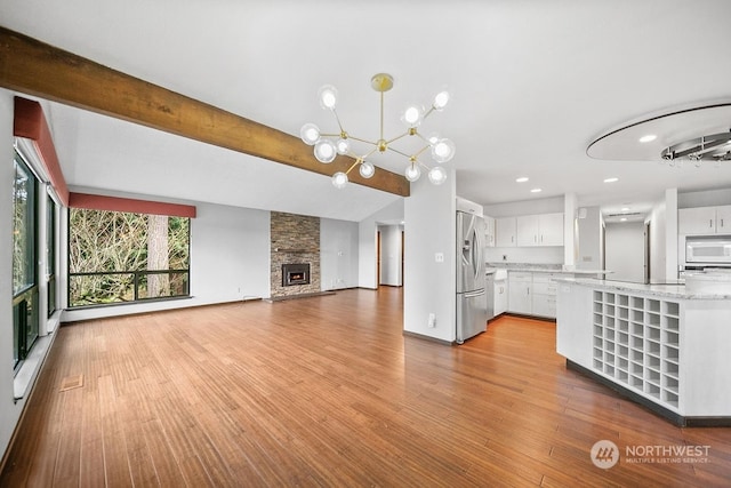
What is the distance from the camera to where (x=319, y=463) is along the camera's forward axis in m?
1.80

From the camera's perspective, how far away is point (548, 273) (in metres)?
5.53

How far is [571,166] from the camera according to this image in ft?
13.1

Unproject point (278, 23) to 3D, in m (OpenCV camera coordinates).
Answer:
(-0.47, -1.17, 1.51)

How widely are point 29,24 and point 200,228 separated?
5.54 metres

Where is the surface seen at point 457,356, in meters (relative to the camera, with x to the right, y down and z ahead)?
(1.18, 1.44, 3.64)

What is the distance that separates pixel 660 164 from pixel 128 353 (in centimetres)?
749

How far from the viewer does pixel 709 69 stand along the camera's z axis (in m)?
1.82

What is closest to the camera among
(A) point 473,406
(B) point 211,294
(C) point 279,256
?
(A) point 473,406

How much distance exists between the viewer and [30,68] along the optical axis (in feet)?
5.36

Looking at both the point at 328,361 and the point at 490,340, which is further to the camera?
the point at 490,340

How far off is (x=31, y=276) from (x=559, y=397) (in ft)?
21.1

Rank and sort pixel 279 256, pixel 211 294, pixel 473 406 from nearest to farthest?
pixel 473 406, pixel 211 294, pixel 279 256

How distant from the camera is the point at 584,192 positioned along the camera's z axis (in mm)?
5504

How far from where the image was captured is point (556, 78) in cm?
196

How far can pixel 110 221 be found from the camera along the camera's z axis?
5.91 m

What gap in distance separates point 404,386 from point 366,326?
7.75ft

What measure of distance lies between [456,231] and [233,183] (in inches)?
176

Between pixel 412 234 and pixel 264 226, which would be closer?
pixel 412 234

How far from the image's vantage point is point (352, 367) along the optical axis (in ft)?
10.8

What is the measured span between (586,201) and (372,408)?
21.8 feet

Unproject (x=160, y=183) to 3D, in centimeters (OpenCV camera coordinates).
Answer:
(-391, -115, 541)

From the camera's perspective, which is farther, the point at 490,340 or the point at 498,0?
the point at 490,340
